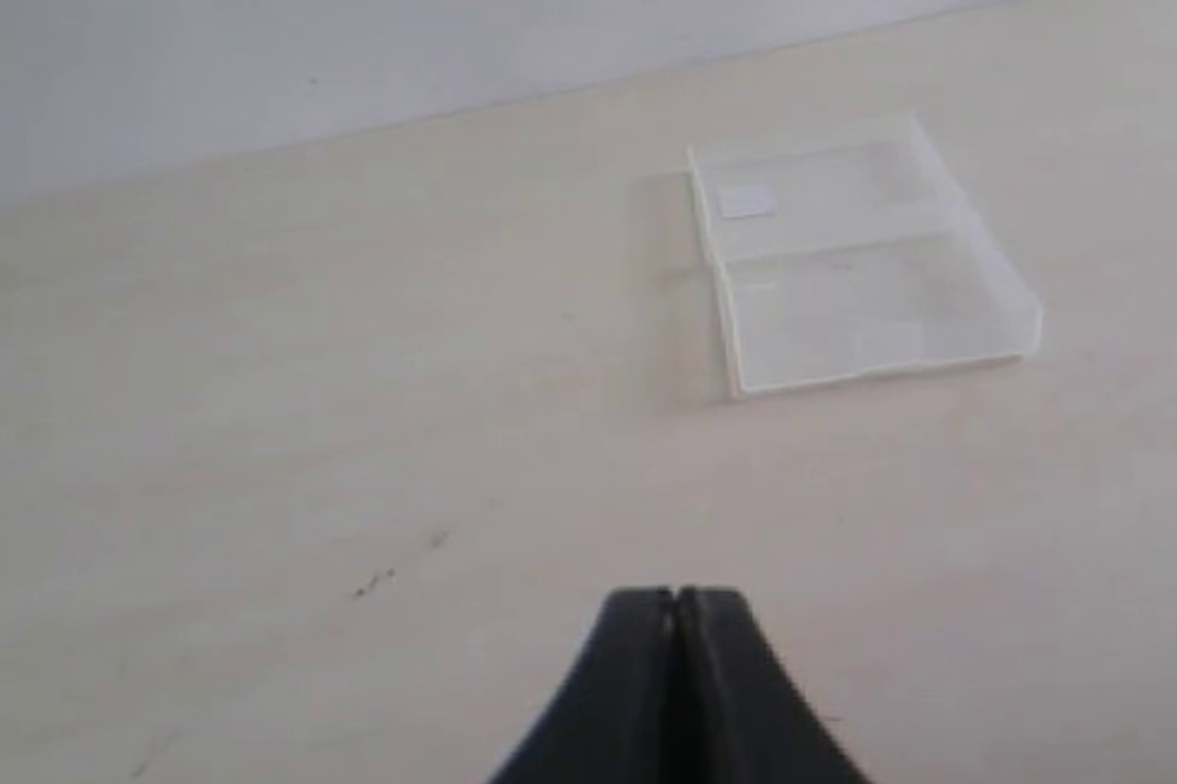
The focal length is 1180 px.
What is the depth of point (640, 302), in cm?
48.9
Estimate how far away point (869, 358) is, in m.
0.439
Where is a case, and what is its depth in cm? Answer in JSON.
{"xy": [857, 281], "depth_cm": 48.2}
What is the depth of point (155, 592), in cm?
38.5
